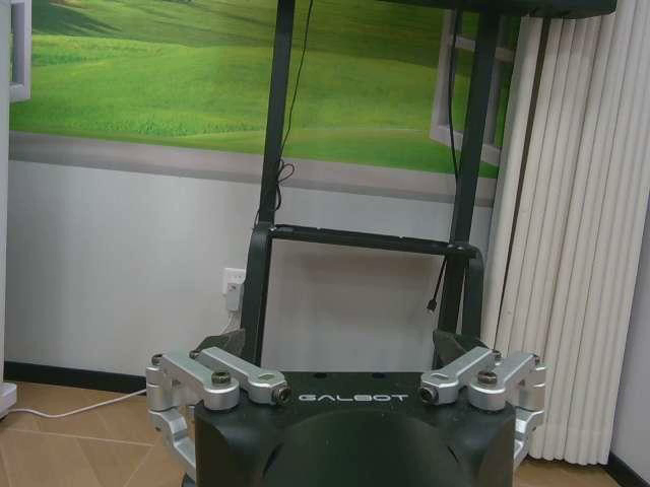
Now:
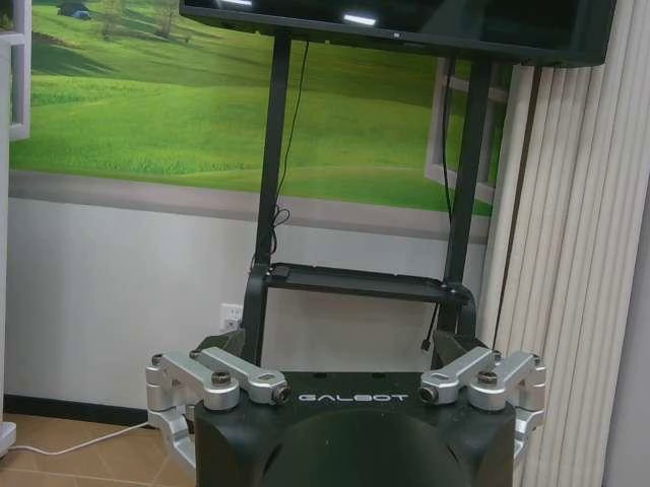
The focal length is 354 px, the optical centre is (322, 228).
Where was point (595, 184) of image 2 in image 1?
[604, 140]
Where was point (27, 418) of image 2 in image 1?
[28, 384]
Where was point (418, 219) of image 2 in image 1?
[424, 182]
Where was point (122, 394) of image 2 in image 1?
[123, 361]
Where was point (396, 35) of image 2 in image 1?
out of view
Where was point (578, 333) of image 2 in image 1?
[587, 293]
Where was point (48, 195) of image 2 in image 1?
[49, 157]
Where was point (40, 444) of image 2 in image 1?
[41, 408]
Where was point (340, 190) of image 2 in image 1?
[345, 151]
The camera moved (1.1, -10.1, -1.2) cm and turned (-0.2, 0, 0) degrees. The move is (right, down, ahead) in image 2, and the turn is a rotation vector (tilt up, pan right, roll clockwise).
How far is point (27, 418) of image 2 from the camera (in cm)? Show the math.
In image 1: (28, 384)
Lens distortion: small
Corrected for the turn = (28, 384) rotated by (0.2, 0, 0) degrees = (28, 383)
Shift in y = 383 − 418 = -35 px
Pixels from centre = 383 − 228 = 155 px
Depth = (focal length × move down − pixels from centre × move ahead) ÷ shift = (354 × (-10.1) − 155 × (-1.2)) ÷ (-35) = (-3575.4 − (-186)) ÷ (-35) = -3389.4 ÷ (-35) = 96.8 cm
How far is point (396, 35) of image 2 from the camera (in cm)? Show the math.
In image 1: out of view, so can't triangulate
Depth by eye ≈ 70.0 cm
